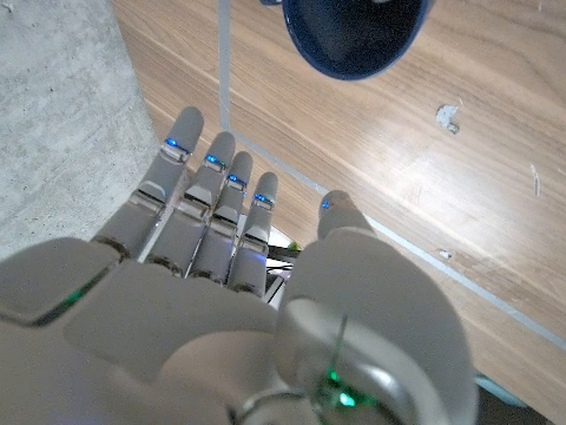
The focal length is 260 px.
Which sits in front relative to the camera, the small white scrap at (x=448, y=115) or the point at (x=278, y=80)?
the small white scrap at (x=448, y=115)
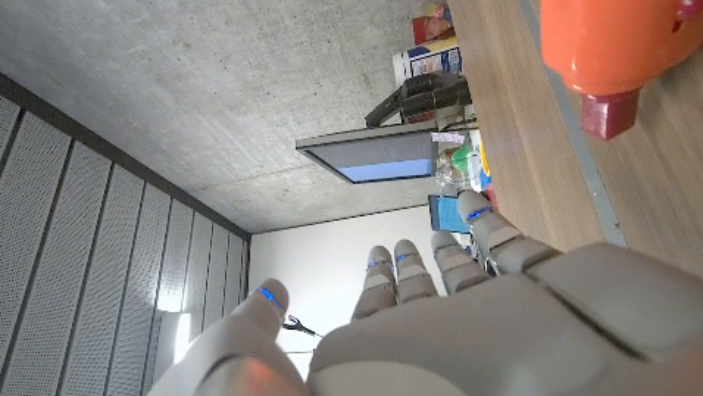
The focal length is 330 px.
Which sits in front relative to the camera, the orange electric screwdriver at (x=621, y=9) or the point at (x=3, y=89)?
the orange electric screwdriver at (x=621, y=9)
